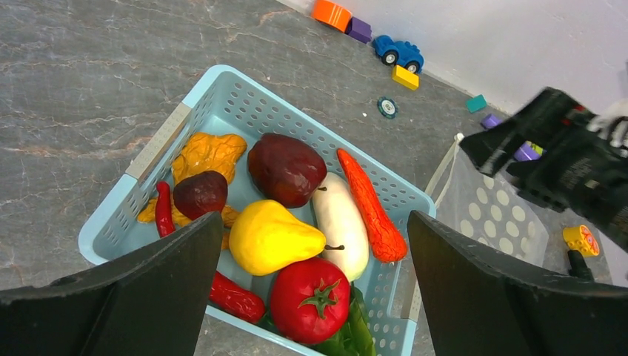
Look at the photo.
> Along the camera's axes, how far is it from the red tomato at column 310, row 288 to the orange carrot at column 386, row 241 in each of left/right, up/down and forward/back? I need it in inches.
Right by 3.3 inches / up by 1.3 inches / forward by 2.2 inches
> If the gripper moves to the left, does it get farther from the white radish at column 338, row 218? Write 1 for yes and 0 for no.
1
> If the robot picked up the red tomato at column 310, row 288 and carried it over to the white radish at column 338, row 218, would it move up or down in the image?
Up
